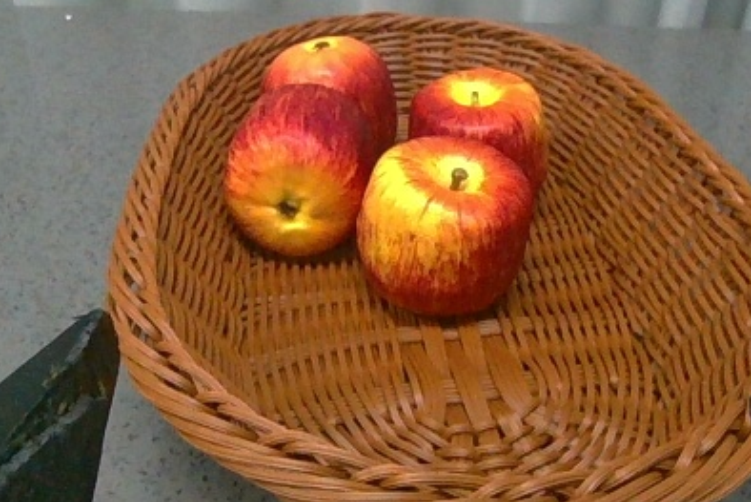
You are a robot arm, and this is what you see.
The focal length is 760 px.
fingertip plane to the apple basket located at (319, 455) = 4.5 cm
gripper-frame in-plane TCP move to the apple basket located at (319, 455) = left by 1.8 cm, down by 8.2 cm
